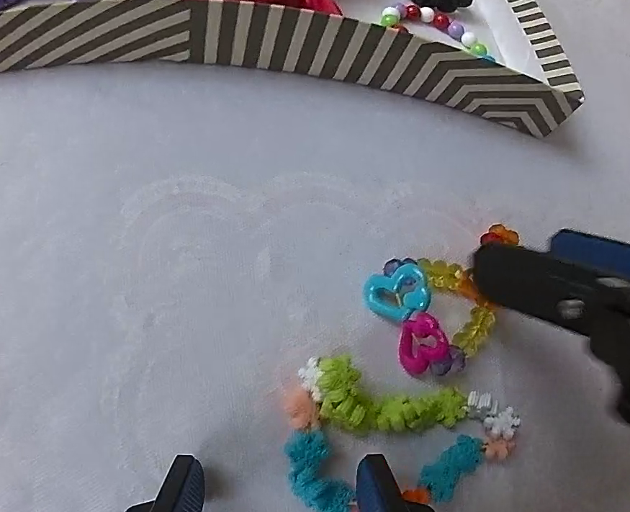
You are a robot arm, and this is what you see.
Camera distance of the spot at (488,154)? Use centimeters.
about 19.5 centimeters
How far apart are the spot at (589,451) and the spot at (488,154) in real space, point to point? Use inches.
about 5.5 inches
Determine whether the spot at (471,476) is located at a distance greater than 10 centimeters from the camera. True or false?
true
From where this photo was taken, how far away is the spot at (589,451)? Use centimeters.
about 15.2 centimeters
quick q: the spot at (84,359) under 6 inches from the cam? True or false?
true
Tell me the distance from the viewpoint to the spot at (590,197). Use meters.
about 0.211 meters
